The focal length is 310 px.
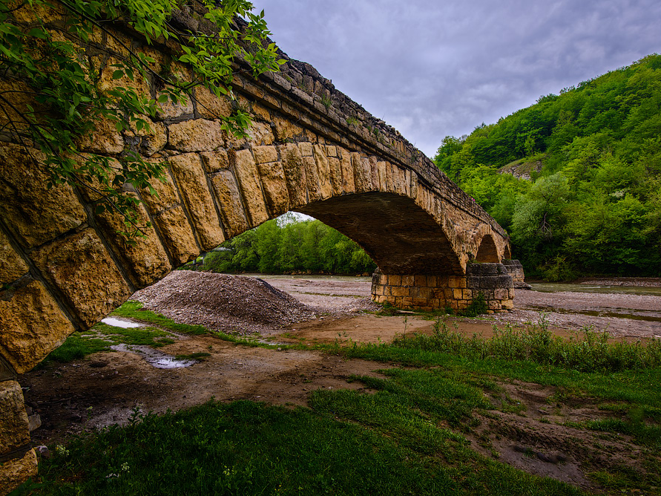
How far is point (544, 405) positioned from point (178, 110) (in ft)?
16.3

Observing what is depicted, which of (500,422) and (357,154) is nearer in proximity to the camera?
(500,422)

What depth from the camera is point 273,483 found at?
2066mm

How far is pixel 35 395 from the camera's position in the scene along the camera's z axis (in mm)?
3417

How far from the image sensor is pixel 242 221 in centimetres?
301

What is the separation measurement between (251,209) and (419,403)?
2.81 m

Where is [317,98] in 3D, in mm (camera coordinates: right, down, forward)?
(-172, -2041, 4200)

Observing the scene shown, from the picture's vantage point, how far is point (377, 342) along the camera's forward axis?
6494 mm

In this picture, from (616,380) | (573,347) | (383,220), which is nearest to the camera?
(616,380)

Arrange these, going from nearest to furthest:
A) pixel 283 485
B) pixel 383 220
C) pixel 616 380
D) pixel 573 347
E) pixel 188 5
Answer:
pixel 283 485 < pixel 188 5 < pixel 616 380 < pixel 573 347 < pixel 383 220

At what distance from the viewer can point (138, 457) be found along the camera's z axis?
2.25m

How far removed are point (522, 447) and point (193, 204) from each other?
3.64 metres

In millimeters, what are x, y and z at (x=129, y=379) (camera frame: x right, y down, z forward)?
(-2638, 1716, 4069)

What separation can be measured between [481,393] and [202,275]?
10030 millimetres

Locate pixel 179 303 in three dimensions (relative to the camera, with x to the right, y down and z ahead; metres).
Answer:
(-4.83, 1.76, 9.88)

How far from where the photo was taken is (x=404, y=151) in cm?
663

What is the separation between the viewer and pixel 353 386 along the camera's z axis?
3.96 meters

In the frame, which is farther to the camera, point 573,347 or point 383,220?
point 383,220

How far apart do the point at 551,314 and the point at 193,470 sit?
12.2m

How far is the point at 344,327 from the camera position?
8263 millimetres

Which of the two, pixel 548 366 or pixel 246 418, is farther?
pixel 548 366

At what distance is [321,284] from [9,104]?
24.7m

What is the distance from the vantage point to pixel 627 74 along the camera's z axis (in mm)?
42630
